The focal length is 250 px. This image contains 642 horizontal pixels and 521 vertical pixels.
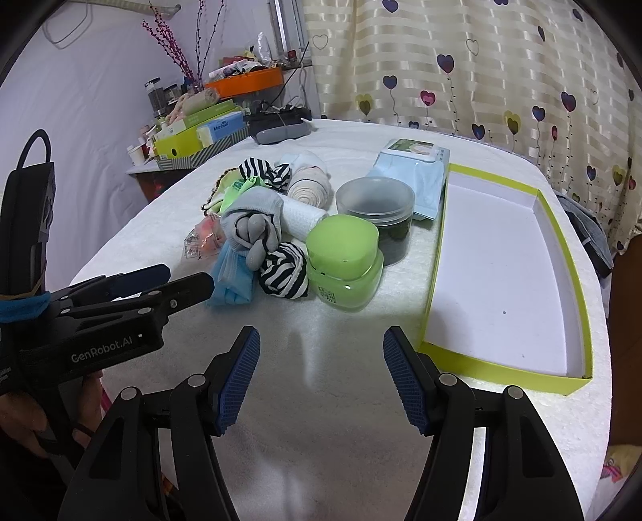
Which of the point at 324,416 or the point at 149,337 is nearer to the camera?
the point at 149,337

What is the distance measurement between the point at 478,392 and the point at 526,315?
15.2 centimetres

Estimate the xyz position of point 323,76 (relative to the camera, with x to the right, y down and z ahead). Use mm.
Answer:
(12, -568, 567)

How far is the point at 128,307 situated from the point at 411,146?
12.35 inches

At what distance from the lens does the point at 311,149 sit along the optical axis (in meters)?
0.45

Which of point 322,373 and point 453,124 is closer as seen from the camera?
point 322,373

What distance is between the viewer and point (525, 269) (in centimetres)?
19.0

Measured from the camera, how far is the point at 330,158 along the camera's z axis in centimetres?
41.0

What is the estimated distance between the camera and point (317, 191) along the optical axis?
262mm

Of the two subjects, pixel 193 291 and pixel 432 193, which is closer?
pixel 193 291

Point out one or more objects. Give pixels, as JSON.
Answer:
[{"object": "open yellow-green box", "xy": [562, 249]}]

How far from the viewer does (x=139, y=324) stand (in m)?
0.09

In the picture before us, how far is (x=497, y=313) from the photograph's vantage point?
16.6 cm

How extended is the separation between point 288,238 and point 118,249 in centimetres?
32.7

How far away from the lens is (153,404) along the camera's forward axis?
6.0cm

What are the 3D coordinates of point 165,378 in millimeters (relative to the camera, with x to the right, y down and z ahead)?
(-130, 93, 164)

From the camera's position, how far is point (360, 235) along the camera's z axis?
0.17 metres

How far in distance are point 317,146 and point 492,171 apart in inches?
13.66
